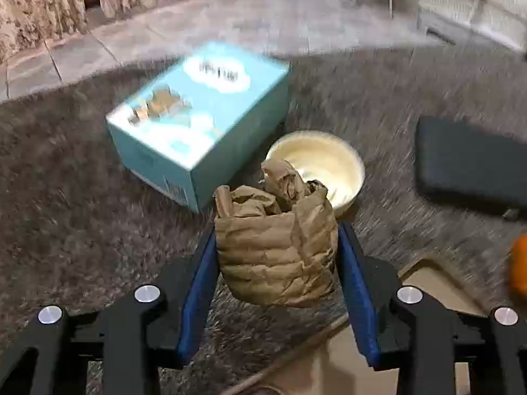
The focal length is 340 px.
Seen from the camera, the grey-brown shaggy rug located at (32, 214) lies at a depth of 0.18 m.
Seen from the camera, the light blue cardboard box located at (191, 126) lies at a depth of 0.18 m.
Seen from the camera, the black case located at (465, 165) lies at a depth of 0.22 m.
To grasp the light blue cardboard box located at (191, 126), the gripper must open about 0.08 m.
